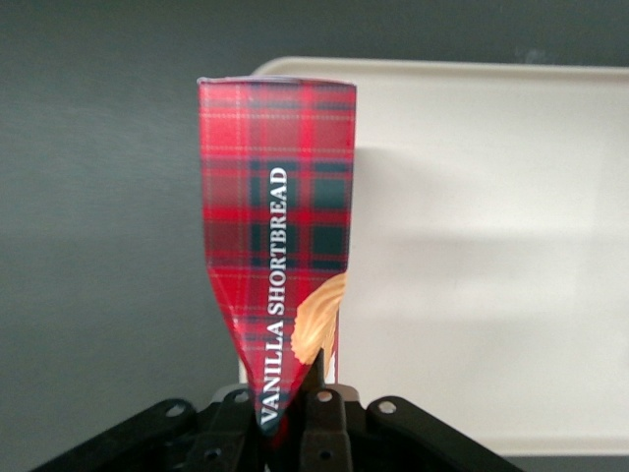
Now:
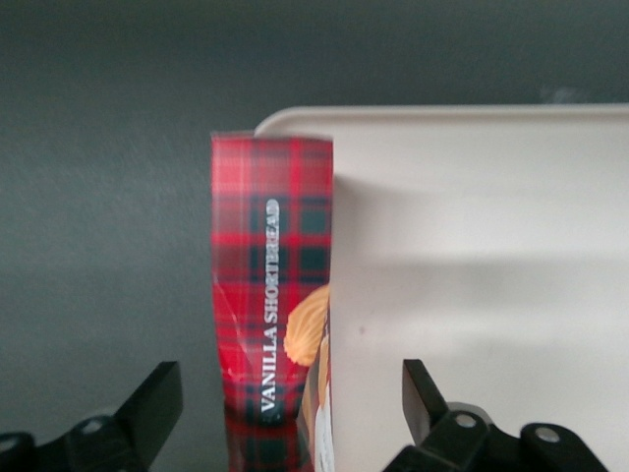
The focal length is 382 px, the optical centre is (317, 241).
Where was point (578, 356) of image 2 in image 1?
[529, 291]
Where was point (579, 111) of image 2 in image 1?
[547, 72]
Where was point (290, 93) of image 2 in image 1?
[284, 43]
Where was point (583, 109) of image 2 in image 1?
[550, 70]
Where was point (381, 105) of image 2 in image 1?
[369, 58]
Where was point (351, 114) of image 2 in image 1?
[340, 65]
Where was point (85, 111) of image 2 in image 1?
[89, 51]
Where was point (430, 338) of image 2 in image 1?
[403, 273]
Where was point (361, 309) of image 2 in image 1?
hidden
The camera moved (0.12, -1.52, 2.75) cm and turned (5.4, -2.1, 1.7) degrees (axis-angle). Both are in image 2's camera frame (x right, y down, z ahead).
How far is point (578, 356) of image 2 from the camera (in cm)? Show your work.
In image 1: (529, 291)
Lens distortion: small
With the camera's turn undone = (529, 291) rotated by (-5.4, 2.1, -1.7) degrees = (553, 323)
Shift in y = 323 - 356 = -33 px
Pixels from centre = 323 - 241 = 82 px
Depth = (focal length × move down - pixels from centre × move ahead) / shift = (382 × (-1.52) - 82 × 2.75) / (-33) = (-580.64 - 225.5) / (-33) = -806.14 / (-33) = 24.4 cm
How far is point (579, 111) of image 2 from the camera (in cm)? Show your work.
In image 1: (547, 72)
Lens distortion: small
With the camera's turn undone = (547, 72) rotated by (-5.4, 2.1, -1.7) degrees = (553, 103)
Shift in x = 553 - 579 = -26 px
Pixels from centre = 553 - 317 = 236 px
Depth = (focal length × move right - pixels from centre × move ahead) / shift = (382 × 0.12 - 236 × 2.75) / (-26) = (45.84 - 649) / (-26) = -603.16 / (-26) = 23.2 cm
